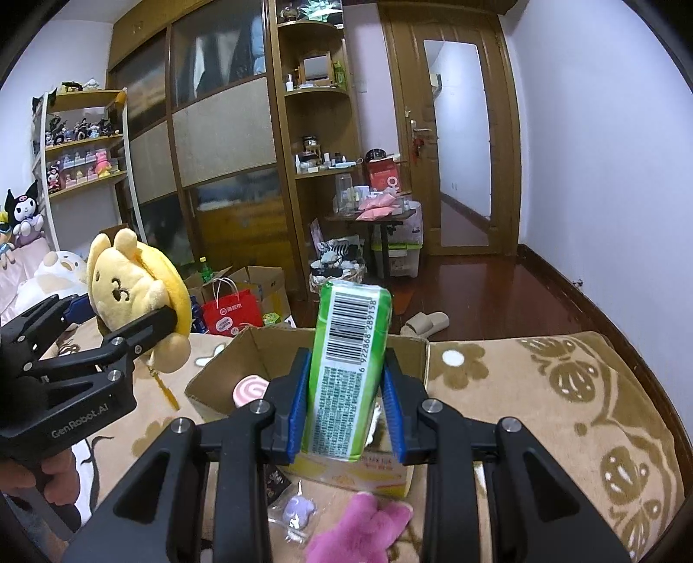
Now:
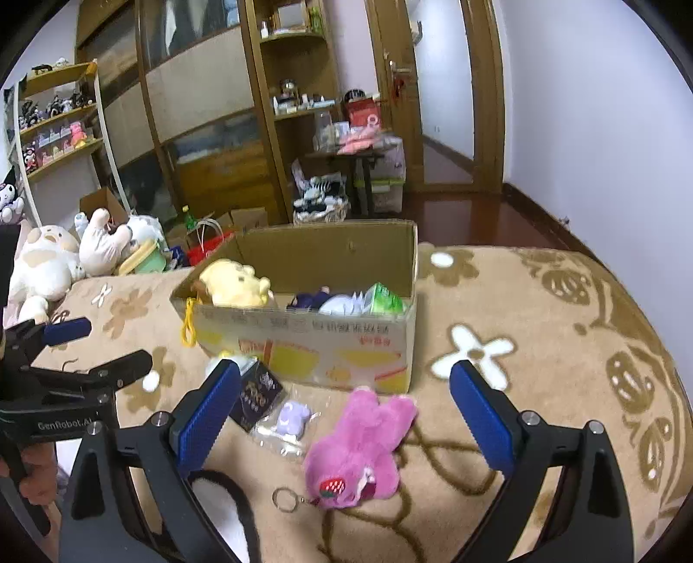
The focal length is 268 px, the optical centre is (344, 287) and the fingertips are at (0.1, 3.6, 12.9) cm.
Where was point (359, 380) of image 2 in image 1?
[362, 486]
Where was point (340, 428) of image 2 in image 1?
[341, 530]
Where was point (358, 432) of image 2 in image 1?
[357, 535]
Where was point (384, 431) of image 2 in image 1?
[379, 535]
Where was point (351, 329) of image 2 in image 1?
[358, 458]
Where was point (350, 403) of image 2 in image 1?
[351, 507]
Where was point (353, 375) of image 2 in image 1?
[357, 482]
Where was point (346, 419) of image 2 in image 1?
[347, 522]
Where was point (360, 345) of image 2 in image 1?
[365, 467]
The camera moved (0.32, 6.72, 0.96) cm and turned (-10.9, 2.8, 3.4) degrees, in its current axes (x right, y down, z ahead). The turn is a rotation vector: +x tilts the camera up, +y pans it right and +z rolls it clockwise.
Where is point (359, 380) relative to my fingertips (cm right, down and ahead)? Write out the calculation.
Same point in image 1: (362, 486)
Lens distortion: too large to triangulate
Depth by eye ~ 23.5 cm
Right of the camera ~ 1.4 cm
Down from the camera ~ 8.5 cm
From the fingertips = (right, down, depth) - fingertips = (1.4, 8.5, 23.5) - (0.1, 3.6, 12.9) = (1.3, 4.9, 10.6) cm
Is that point where the fingertips would close? no
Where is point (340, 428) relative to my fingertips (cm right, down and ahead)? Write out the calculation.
Same point in image 1: (341, 530)
Lens distortion: too large to triangulate
Depth by eye ~ 19.2 cm
Right of the camera ~ -0.4 cm
Down from the camera ~ 11.2 cm
From the fingertips = (right, down, depth) - fingertips = (-0.4, 11.2, 19.2) - (0.1, 3.6, 12.9) = (-0.5, 7.6, 6.3) cm
Is that point where the fingertips would close? no
